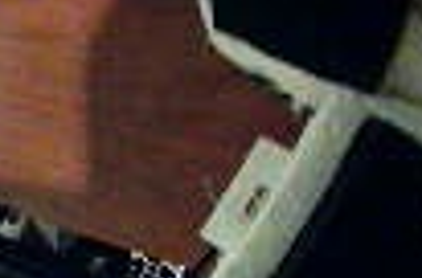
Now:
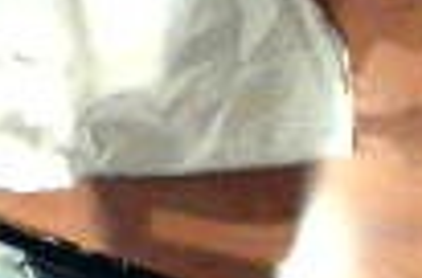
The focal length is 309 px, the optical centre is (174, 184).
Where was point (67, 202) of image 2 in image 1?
out of view
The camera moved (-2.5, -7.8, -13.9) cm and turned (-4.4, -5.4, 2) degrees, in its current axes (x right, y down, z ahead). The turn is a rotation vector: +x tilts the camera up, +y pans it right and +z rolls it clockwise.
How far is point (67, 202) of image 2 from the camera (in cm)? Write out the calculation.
In image 1: out of view, so can't triangulate
Depth by eye ≈ 31.8 cm
